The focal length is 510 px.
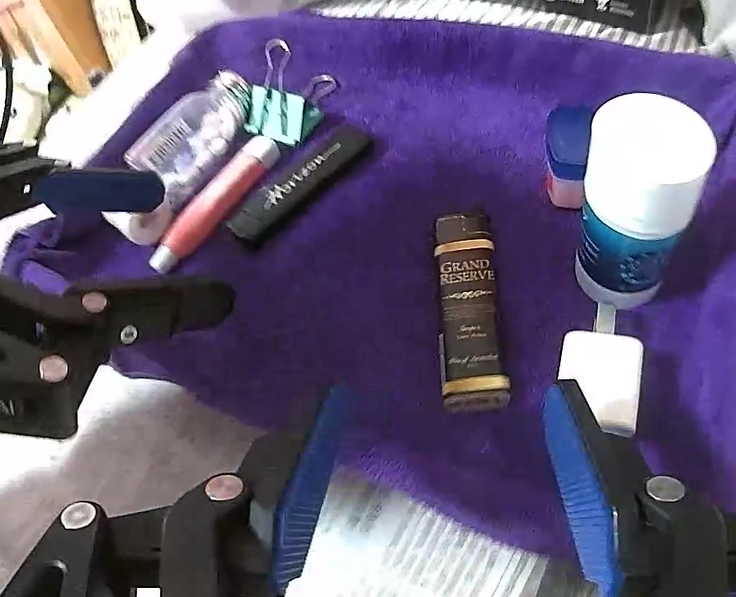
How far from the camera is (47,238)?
0.789 feet

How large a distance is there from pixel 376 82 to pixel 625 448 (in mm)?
240

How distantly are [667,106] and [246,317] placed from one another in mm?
180

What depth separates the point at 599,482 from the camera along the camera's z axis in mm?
76

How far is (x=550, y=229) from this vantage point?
0.20 meters

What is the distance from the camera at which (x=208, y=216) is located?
0.24m

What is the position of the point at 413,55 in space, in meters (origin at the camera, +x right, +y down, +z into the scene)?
(0.022, -0.130, 0.249)

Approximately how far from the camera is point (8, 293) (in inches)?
4.36

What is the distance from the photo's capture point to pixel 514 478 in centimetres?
15.4

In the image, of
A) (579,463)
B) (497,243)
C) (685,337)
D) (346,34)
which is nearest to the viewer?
(579,463)

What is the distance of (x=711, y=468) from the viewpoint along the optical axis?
11.1 centimetres

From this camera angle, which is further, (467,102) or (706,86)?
(467,102)

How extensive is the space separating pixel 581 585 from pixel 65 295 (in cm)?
17.5

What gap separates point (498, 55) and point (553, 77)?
0.098 ft

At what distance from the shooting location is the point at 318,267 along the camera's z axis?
0.22m

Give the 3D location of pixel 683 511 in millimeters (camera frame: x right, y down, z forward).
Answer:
(48, 35, 64)

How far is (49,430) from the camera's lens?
102 millimetres

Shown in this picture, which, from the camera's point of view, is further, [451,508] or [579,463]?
[451,508]

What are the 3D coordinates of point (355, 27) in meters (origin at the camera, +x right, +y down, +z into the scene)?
(-0.011, -0.151, 0.256)

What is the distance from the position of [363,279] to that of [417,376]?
0.161ft

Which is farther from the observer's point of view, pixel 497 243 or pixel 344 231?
pixel 344 231

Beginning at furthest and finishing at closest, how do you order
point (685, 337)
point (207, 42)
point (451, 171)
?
point (207, 42)
point (451, 171)
point (685, 337)

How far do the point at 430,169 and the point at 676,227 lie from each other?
0.410 ft
